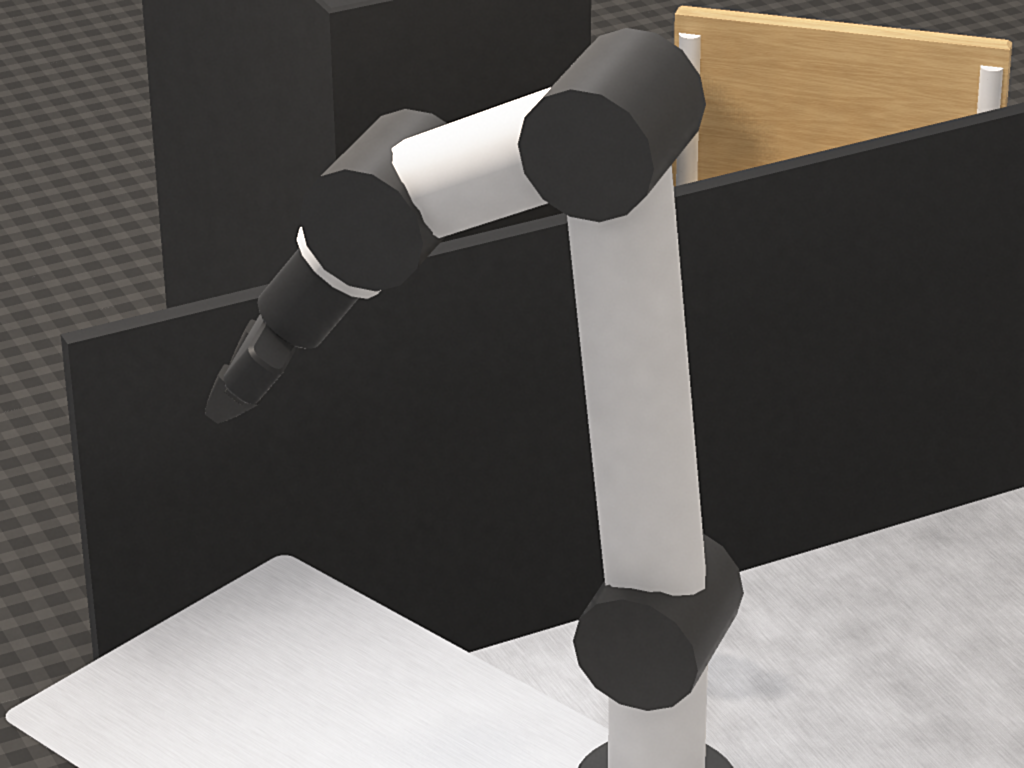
Under 7 ft from the camera, pixel (511, 56)?
A: No
B: Yes
Answer: A
Tell me how much more distant pixel (508, 691) is than pixel (676, 151).
A: 0.9 ft
B: 1.5 ft
Answer: B
Tell me the distance from the camera to pixel (616, 527).
A: 11.1 ft
B: 5.0 ft
C: 7.4 ft
D: 3.3 ft
Answer: C
What's the distance to pixel (681, 733) from the camera position?
A: 13.7 ft
B: 7.7 ft
Answer: B
How far is it from pixel (508, 691) over to pixel (383, 155)?
A: 3.0 ft
B: 8.4 ft
C: 5.1 ft
D: 1.8 ft
Answer: D
Find the distance between pixel (681, 733) and pixel (586, 379).
A: 0.7 ft
B: 1.0 ft
Answer: B
From this vantage point, how far off is pixel (383, 155)?
A: 10.8 ft
B: 7.4 ft
Answer: B
What distance is pixel (586, 379) from the camera at?
A: 26.0 ft
B: 7.3 ft
C: 13.8 ft
Answer: B
